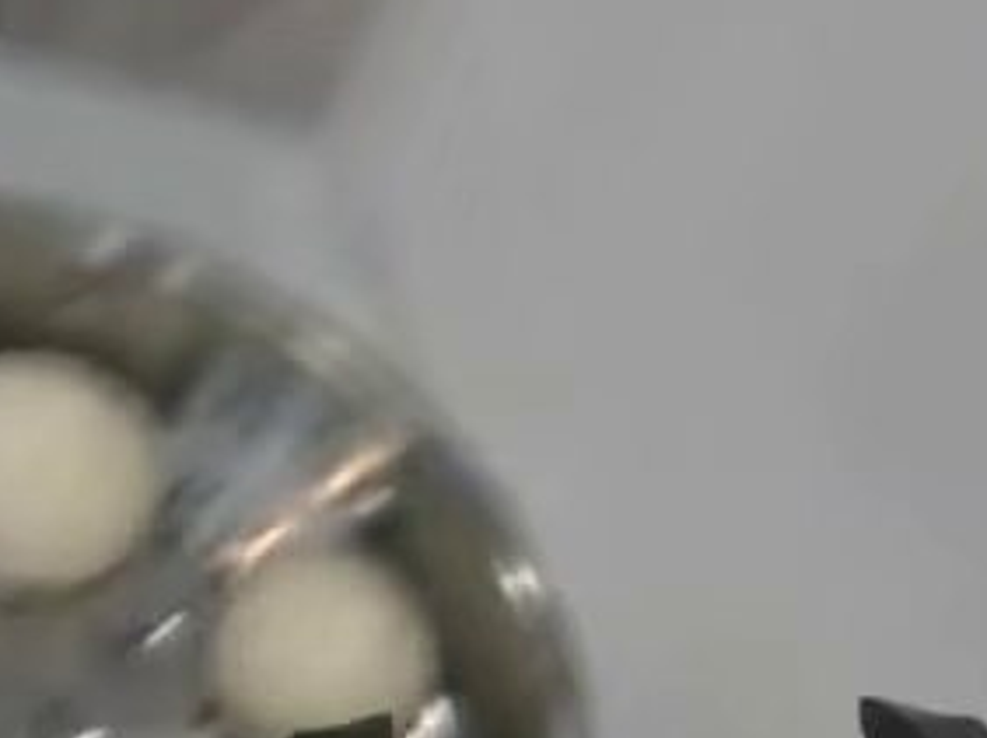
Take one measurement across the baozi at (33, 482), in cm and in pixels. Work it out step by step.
Actual span ≈ 7.7 cm
Edge pixels: (33, 351), (33, 592)
Span in the image = 592 - 351 = 241 px
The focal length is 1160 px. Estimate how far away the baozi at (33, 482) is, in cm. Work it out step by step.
Depth = focal length · actual span / span in the image = 1160 · 7.7 / 241 = 37.1 cm
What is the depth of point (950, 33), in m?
0.510
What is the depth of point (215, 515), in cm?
41.9
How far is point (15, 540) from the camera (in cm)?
34.9
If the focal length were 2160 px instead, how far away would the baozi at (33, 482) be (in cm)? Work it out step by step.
Depth = focal length · actual span / span in the image = 2160 · 7.7 / 241 = 69.0 cm
